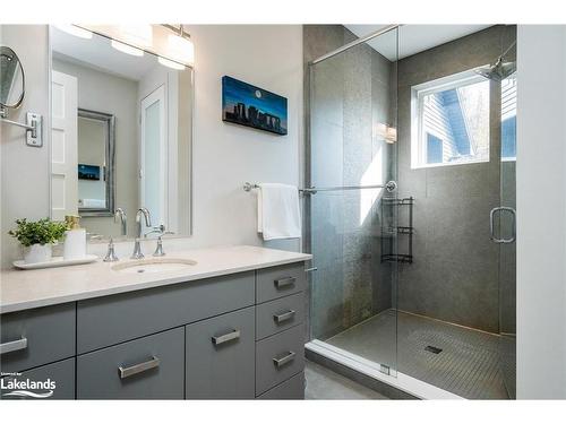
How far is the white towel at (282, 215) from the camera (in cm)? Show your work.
Edges: (279, 183), (279, 239)
Real size ~ 37.1 cm
Apparent size = 239 - 183 = 56 px
Focal length ~ 280 px
Depth = focal length * real size / apparent size = 280 * 37.1 / 56 = 185.5 cm
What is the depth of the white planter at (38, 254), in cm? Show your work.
Edges: (24, 254), (52, 252)
Real size ~ 10.0 cm
Apparent size = sqrt((52 - 24)**2 + (254 - 252)**2) = 28 px
Depth = focal length * real size / apparent size = 280 * 10.0 / 28 = 100.0 cm
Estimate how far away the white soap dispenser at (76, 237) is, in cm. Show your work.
Edges: (74, 215), (74, 259)
Real size ~ 17.6 cm
Apparent size = 259 - 215 = 44 px
Depth = focal length * real size / apparent size = 280 * 17.6 / 44 = 112.0 cm
